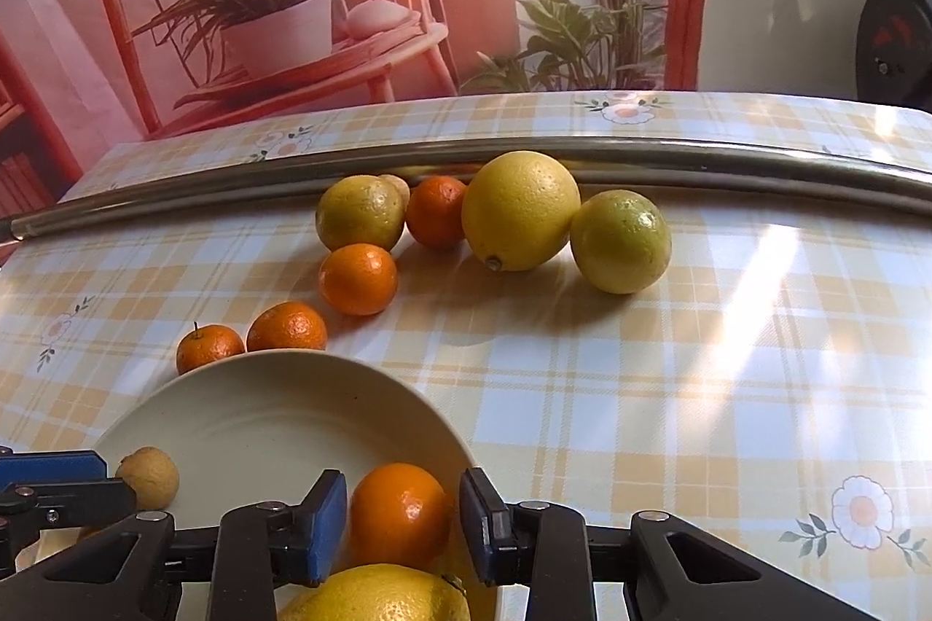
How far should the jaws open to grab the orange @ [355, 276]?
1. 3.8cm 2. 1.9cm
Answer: 1
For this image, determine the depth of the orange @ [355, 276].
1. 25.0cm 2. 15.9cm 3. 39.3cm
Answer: 1
